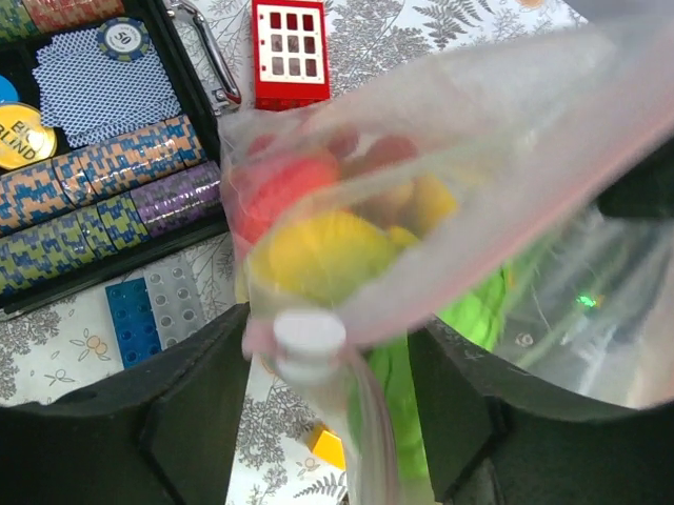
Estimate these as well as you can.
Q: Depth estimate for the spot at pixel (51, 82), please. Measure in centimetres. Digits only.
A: 34.7
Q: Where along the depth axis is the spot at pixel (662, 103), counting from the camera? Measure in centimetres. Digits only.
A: 7.9
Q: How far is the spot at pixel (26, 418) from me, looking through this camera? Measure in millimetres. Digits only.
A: 42
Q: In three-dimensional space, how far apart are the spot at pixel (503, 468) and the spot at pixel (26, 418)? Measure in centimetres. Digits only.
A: 6.0
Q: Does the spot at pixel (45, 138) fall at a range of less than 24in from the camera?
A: yes
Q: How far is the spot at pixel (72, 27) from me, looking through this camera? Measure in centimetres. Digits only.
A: 36.1
